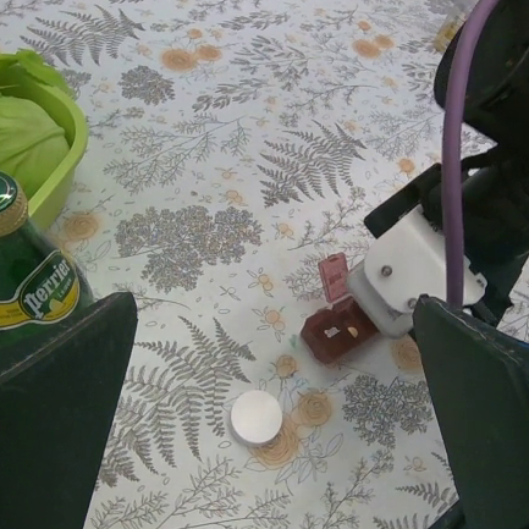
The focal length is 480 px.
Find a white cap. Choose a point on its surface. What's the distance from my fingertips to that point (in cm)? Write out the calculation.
Where the fingertips would meet: pixel (275, 306), depth ≈ 14.9 cm
White cap: pixel (255, 414), depth ≈ 35.2 cm
Ahead = object depth - fingertip depth = 35.2 - 14.9 = 20.3 cm
Right of the fingertips ≈ -1.6 cm
Down from the fingertips ≈ 10.4 cm
Straight-line distance = sqrt(ahead^2 + right^2 + down^2) = sqrt(20.3^2 + (-1.6)^2 + 10.4^2) = 22.9 cm
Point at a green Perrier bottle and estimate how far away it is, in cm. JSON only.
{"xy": [27, 287], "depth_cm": 24.3}
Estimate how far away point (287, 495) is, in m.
0.338
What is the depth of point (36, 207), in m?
0.324
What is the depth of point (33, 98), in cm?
38.8
